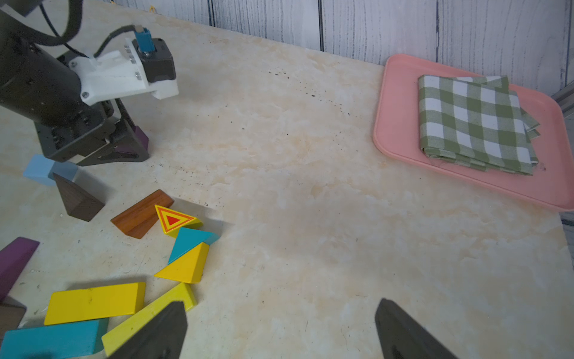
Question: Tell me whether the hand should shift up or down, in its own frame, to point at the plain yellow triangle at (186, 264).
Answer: down

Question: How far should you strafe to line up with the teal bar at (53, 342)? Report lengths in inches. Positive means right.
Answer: -9.3

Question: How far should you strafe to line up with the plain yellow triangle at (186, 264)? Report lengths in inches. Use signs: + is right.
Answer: -4.2

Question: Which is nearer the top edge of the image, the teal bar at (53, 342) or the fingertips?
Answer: the fingertips

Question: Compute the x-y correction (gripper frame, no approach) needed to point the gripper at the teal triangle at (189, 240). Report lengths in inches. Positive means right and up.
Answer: (-4.2, -2.4)

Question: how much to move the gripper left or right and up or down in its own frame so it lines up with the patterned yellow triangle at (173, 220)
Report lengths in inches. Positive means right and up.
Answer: (-5.1, -1.8)

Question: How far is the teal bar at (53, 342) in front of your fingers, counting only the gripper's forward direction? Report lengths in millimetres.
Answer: 54

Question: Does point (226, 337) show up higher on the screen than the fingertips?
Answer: no

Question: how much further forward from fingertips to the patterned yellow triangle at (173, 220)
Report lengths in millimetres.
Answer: 132

